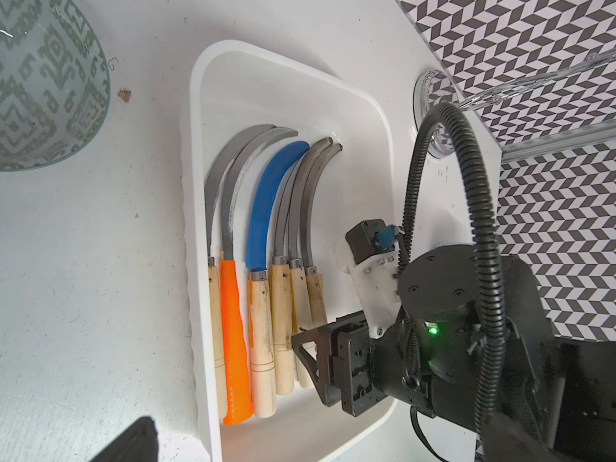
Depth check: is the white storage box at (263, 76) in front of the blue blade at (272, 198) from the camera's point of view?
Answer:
Yes
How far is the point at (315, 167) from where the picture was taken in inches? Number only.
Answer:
16.0
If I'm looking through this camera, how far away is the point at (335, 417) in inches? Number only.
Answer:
14.5
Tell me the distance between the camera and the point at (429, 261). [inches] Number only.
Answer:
8.0
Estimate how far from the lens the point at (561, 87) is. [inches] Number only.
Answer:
26.5
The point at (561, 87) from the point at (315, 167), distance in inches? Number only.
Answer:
23.5
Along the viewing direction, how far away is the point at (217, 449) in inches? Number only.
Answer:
9.5
